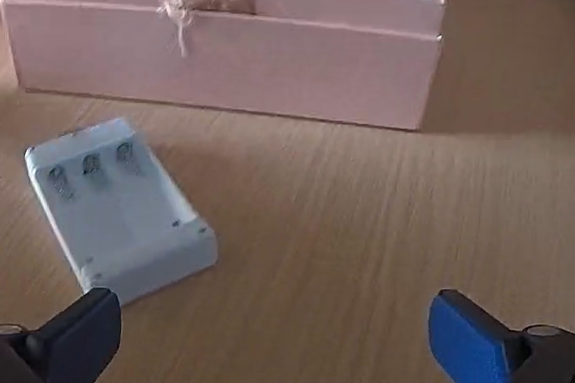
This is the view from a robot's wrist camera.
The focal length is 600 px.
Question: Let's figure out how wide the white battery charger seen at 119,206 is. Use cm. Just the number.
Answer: 4.9

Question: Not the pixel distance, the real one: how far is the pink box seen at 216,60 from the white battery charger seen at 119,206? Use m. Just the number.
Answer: 0.082

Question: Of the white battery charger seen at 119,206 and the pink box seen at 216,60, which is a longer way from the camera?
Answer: pink box

